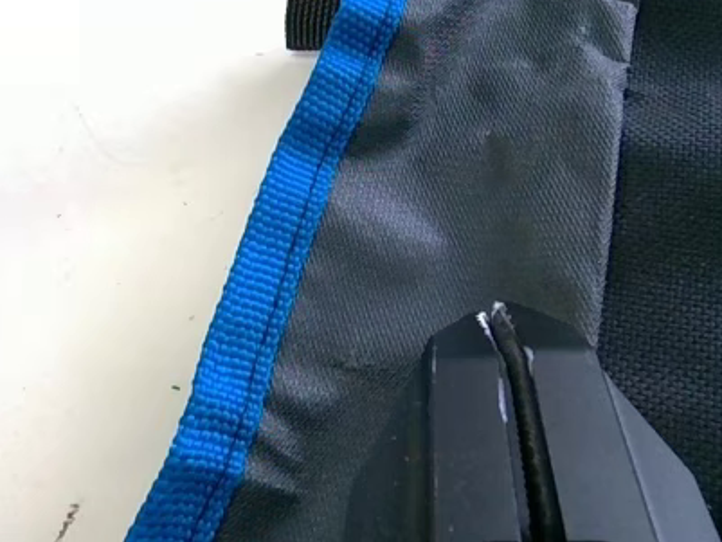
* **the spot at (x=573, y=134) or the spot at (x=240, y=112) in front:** the spot at (x=573, y=134)
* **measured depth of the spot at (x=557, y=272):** 10.2cm
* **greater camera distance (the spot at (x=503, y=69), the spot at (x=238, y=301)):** the spot at (x=503, y=69)
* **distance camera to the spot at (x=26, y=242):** 13.9cm
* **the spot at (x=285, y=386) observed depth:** 10.0cm
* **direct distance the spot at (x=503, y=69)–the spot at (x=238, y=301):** 6.3cm
